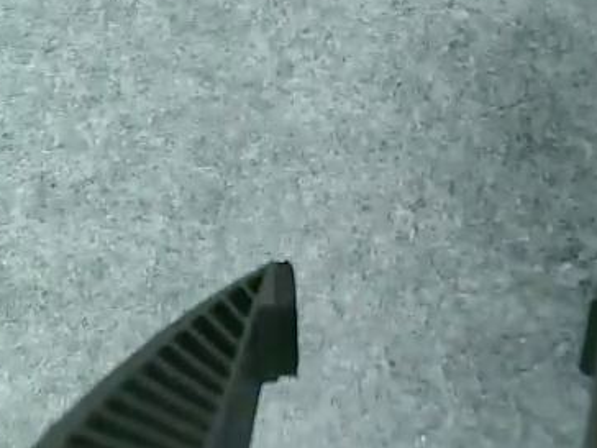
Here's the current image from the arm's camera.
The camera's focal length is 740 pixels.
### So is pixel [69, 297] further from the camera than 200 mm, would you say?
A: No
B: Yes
B

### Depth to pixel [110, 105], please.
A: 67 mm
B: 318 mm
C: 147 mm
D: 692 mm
B

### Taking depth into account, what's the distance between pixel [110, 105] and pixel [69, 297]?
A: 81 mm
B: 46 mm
A

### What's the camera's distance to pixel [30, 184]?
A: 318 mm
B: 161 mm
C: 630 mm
A

